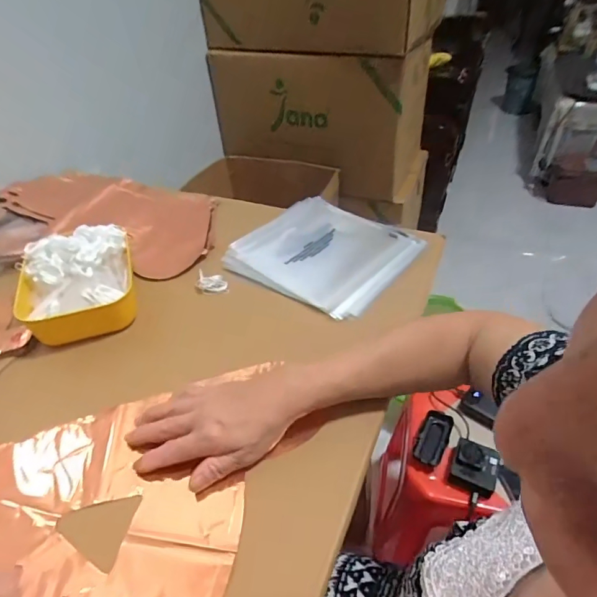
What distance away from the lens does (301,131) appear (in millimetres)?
1427

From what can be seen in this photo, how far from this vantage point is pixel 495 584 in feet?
0.795

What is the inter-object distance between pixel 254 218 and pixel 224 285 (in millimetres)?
222

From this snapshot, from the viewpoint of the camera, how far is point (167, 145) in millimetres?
1583

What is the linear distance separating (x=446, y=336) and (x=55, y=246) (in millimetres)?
500

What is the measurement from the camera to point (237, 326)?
1.906 feet

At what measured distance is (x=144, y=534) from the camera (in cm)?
36.9

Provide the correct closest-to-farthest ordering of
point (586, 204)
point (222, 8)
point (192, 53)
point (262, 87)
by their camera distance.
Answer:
1. point (222, 8)
2. point (192, 53)
3. point (262, 87)
4. point (586, 204)

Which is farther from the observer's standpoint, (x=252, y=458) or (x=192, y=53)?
(x=192, y=53)

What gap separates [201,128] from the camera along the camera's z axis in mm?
1454

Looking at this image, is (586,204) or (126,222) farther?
(586,204)

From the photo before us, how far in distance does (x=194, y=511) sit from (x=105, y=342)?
0.273m

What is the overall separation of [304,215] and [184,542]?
509 mm

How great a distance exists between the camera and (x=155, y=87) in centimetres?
135.8

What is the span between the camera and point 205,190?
1782 millimetres

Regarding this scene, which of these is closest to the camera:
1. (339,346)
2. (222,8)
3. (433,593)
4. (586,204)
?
(433,593)

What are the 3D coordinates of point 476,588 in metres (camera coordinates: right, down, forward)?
(0.107, 0.173, 0.253)

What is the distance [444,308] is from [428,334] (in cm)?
101.9

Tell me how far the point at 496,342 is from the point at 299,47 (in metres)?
1.239

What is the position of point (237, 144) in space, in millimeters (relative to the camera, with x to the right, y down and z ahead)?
(-221, -557, 1529)

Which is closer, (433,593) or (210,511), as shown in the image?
(433,593)

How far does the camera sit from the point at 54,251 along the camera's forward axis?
1.826 ft

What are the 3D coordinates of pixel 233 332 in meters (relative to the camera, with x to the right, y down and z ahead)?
(-0.089, 0.046, 0.579)
